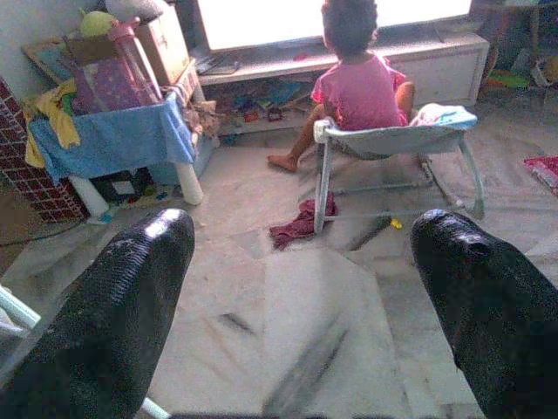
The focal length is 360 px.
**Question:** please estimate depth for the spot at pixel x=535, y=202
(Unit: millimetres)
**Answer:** Close to 1126 mm.

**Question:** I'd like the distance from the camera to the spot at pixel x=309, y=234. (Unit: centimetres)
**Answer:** 115.8 cm from the camera.

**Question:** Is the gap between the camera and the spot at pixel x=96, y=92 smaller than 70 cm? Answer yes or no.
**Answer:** no

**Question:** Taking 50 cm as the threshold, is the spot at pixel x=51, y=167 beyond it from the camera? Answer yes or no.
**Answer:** yes

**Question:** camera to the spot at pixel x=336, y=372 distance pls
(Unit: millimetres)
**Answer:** About 821 mm.

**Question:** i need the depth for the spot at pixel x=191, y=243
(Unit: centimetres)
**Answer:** It's roughly 10.5 cm from the lens.

